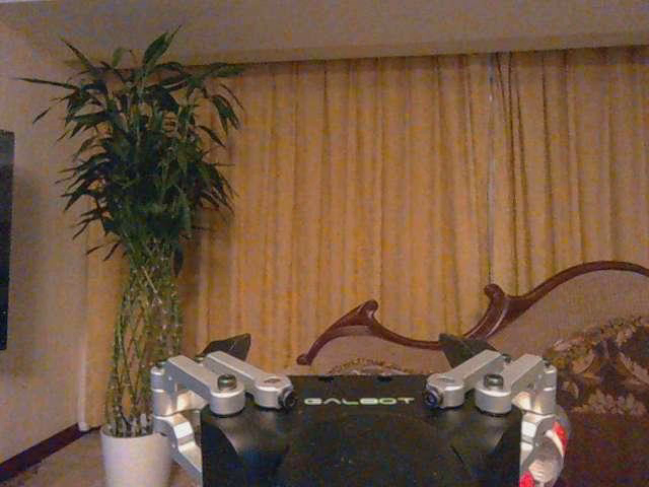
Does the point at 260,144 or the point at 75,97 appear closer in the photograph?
the point at 75,97

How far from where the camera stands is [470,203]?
233.2cm

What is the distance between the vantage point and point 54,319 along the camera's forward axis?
2.30 metres

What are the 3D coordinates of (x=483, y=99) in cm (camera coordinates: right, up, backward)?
(93.7, 89.6, -237.6)

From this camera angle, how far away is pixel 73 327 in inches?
95.74

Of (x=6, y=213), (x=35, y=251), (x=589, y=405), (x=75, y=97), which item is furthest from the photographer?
(x=35, y=251)

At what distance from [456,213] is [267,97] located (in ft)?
4.50

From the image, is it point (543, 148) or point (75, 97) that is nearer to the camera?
point (75, 97)

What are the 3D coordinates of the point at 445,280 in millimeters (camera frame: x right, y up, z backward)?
(701, -186, -2352)

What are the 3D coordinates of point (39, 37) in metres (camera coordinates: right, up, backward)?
(-1.539, 1.133, -2.103)

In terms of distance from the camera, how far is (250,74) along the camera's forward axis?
2.49 meters

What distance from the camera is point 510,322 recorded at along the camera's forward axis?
1.80 meters

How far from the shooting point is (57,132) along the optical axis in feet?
7.56

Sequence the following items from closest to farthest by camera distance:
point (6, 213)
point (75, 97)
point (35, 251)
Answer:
point (6, 213) → point (75, 97) → point (35, 251)

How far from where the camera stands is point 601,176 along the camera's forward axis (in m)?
2.31

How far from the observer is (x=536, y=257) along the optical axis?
229.7cm

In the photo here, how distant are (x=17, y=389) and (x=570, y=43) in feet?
11.61

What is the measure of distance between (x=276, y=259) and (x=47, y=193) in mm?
1353

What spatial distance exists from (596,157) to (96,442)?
335.2 cm

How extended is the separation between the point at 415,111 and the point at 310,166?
719 millimetres

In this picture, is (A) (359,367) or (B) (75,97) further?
(B) (75,97)

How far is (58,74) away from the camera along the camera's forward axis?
2.31 metres

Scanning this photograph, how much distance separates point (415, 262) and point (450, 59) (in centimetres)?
125.7
